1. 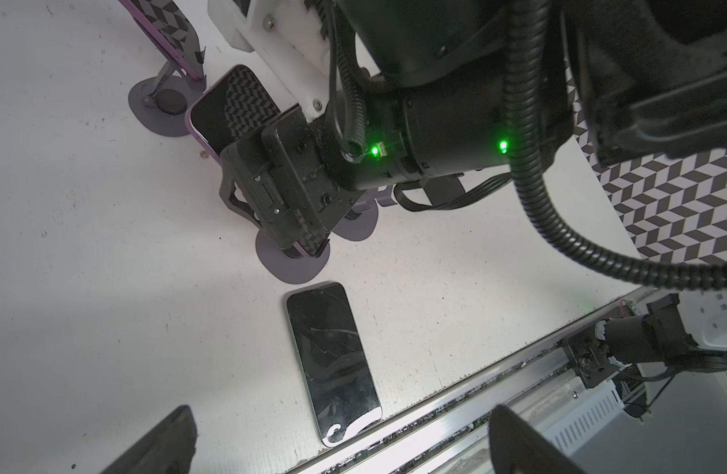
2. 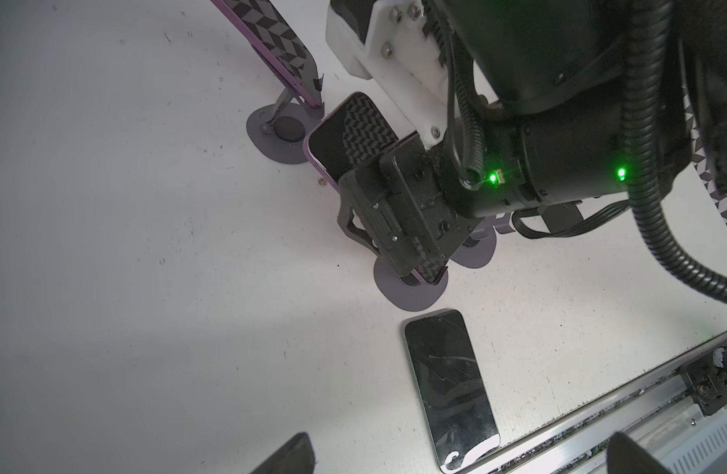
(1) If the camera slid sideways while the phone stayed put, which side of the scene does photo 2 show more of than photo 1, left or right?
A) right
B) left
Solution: B) left
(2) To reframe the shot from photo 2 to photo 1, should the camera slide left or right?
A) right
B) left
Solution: A) right
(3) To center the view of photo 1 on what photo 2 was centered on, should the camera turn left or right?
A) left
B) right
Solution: A) left
